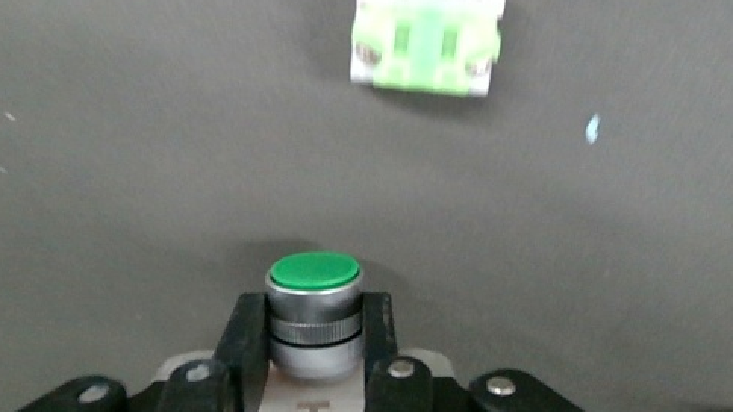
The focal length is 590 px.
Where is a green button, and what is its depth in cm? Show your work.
Position in the image: (309, 270)
Endpoints: (270, 271), (359, 271)
Span in the image = 359 - 270 = 89 px
Actual span: about 2.5 cm
Distance from the camera = focal length * actual span / span in the image = 590 * 2.5 / 89 = 16.6 cm
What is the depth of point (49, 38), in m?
0.178
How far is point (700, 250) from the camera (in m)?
0.176
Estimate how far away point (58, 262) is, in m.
0.188
